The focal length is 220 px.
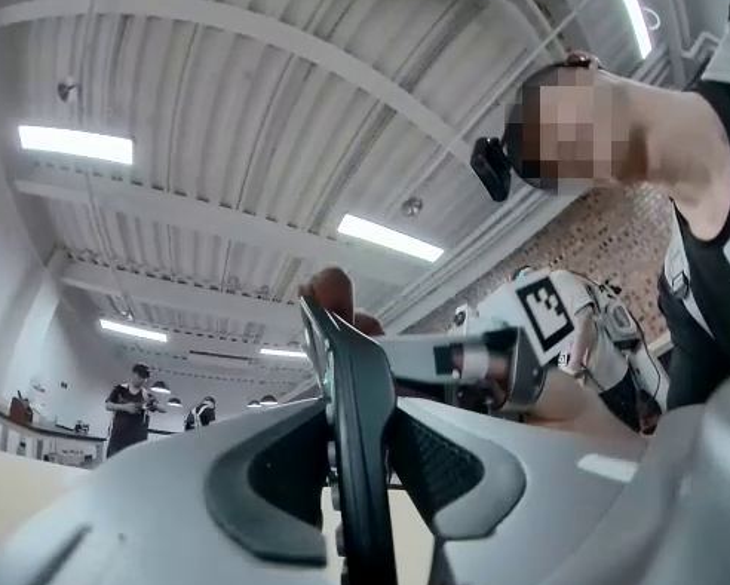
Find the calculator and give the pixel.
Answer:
(364,465)

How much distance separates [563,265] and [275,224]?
328.0 centimetres

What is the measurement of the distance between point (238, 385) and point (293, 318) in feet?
10.03

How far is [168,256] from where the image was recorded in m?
2.40

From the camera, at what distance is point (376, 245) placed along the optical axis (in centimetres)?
302.2

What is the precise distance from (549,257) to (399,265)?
201.2 centimetres

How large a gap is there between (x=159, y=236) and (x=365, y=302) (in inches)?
133.83

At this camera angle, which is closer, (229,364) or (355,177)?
(355,177)

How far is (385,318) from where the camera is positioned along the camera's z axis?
13.110ft

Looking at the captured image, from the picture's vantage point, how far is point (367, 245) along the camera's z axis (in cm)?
301.2

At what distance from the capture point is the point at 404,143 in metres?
1.93

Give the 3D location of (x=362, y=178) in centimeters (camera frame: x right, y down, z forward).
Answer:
(-1.8, -119.1, 219.0)

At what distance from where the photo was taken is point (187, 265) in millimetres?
2614

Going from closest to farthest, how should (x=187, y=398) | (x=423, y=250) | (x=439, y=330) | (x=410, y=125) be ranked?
(x=410, y=125), (x=423, y=250), (x=439, y=330), (x=187, y=398)

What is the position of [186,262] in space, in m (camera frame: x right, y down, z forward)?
(-2.473, -0.424, 2.574)

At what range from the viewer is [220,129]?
1474 millimetres

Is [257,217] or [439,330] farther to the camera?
[439,330]

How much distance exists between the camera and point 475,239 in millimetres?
2692
